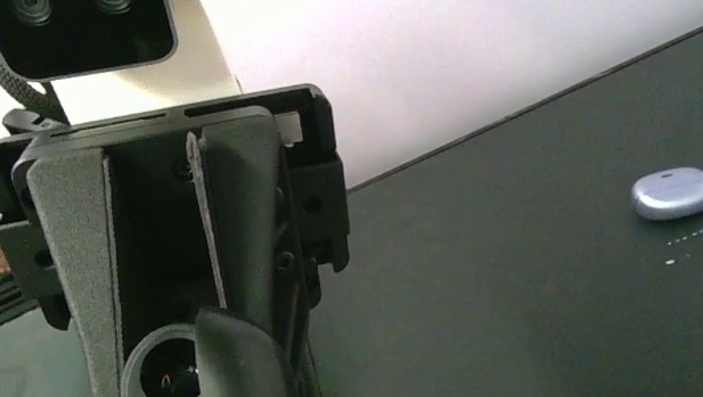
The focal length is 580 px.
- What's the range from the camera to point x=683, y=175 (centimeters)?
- 51.1cm
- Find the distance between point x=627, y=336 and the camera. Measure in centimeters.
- 43.9cm
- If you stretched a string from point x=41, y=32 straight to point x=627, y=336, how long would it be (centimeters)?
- 44.0cm
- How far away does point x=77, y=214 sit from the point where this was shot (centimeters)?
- 13.1cm
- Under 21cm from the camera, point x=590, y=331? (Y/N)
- N
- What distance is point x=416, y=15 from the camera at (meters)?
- 0.666m
